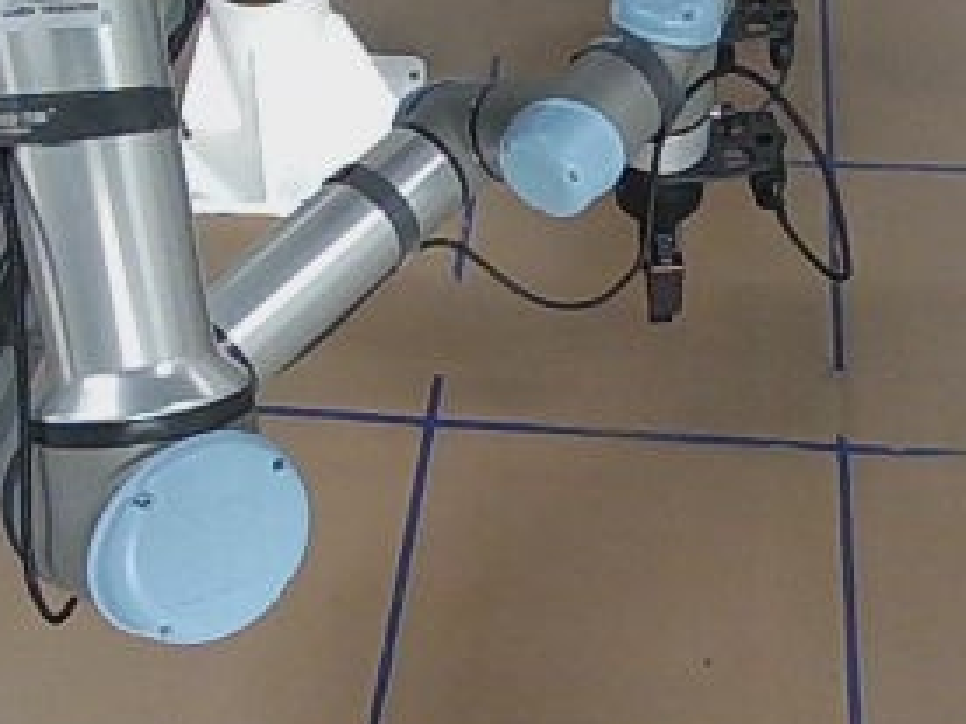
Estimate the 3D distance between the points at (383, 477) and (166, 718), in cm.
29.1
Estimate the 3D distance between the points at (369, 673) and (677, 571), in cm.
28.4
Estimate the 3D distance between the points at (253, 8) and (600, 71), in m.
0.576
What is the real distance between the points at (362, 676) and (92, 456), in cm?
49.6
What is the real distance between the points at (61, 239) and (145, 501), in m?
0.134
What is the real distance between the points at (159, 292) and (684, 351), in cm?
72.6
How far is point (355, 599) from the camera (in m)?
1.142
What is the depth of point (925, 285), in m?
1.360
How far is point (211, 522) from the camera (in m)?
0.662
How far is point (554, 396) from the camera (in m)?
1.270
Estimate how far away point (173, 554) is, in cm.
65.1
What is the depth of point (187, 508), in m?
0.649
